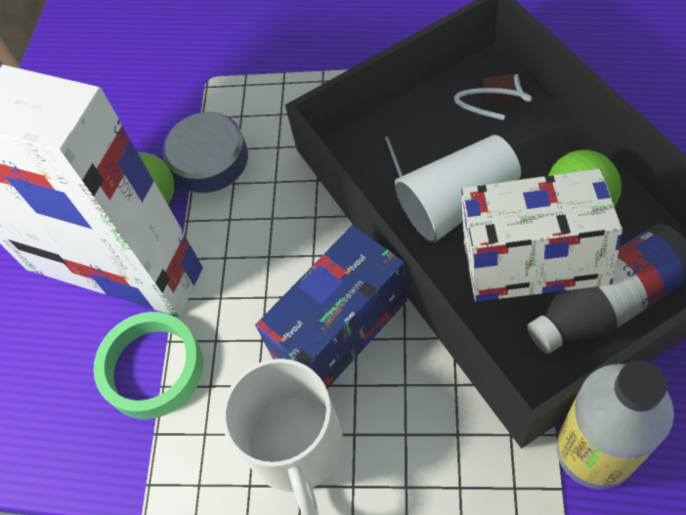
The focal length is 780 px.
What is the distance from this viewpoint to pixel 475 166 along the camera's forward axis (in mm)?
713

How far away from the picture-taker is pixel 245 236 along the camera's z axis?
78.1 cm

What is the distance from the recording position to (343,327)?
25.07 inches

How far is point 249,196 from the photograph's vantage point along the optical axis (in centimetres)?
80.3

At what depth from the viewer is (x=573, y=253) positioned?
0.61 metres

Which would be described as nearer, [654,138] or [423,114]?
[654,138]

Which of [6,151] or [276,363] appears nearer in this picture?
[6,151]

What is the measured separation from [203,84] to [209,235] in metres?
0.20

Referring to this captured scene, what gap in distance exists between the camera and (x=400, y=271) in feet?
2.18

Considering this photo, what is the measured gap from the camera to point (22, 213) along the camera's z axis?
643mm

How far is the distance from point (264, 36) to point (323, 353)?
44.4cm

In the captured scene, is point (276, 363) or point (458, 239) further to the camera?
point (458, 239)

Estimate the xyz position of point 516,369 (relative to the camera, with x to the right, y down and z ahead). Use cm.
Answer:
(15.2, 9.8, 68.2)

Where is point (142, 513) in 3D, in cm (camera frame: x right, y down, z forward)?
(-17.2, 21.9, 66.3)

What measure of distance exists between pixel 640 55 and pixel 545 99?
4.78 inches

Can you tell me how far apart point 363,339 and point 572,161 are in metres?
0.25

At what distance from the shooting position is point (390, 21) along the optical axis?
35.50 inches

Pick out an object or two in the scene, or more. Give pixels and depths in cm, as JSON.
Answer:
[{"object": "box", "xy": [336, 306], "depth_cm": 64.6}]
